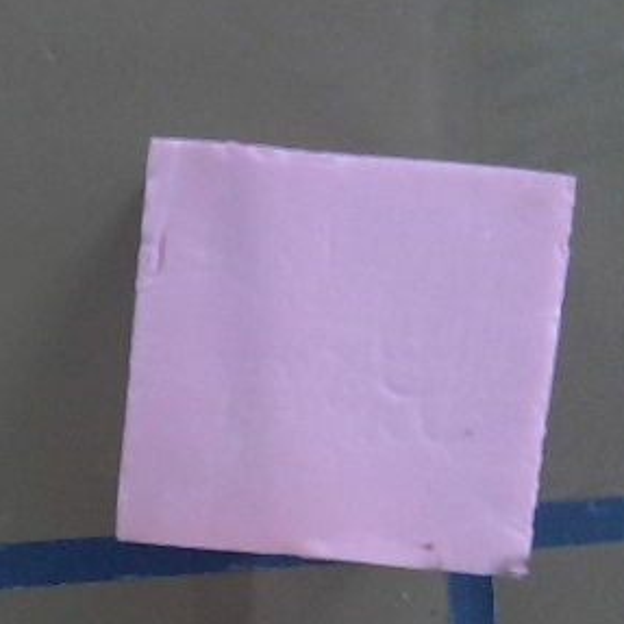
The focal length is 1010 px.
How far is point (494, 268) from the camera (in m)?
0.145
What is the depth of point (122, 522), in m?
0.148
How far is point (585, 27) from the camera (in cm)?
20.0
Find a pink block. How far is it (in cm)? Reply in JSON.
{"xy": [351, 314], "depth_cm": 14.6}
